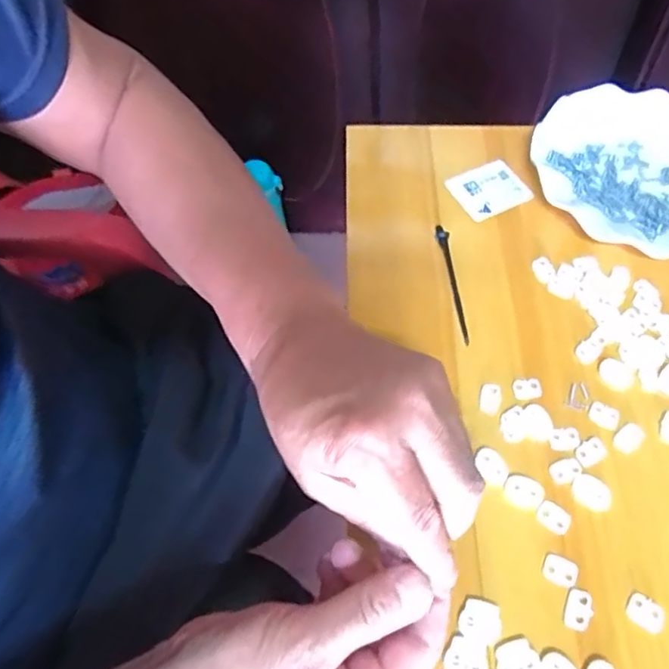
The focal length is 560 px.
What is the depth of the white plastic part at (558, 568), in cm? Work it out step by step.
Endpoints: (542, 563), (578, 578)
Real size ≈ 2.2 cm
Apparent size = √((578 − 542)² + (578 − 563)²) = 39 px
Depth = focal length × real size / apparent size = 560 × 2.2 / 39 = 31.6 cm
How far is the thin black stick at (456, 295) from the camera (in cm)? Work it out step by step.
Endpoints: (440, 225), (463, 343)
Real size ≈ 9.0 cm
Apparent size = √((463 − 440)² + (343 − 225)²) = 120 px
Depth = focal length × real size / apparent size = 560 × 9.0 / 120 = 42.0 cm
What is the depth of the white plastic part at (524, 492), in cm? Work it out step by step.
Endpoints: (504, 481), (542, 502)
Real size ≈ 2.6 cm
Apparent size = √((542 − 504)² + (502 − 481)²) = 43 px
Depth = focal length × real size / apparent size = 560 × 2.6 / 43 = 33.9 cm
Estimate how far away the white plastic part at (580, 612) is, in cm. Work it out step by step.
Endpoints: (578, 588), (578, 631)
Real size ≈ 2.4 cm
Apparent size = 631 − 588 = 43 px
Depth = focal length × real size / apparent size = 560 × 2.4 / 43 = 31.3 cm
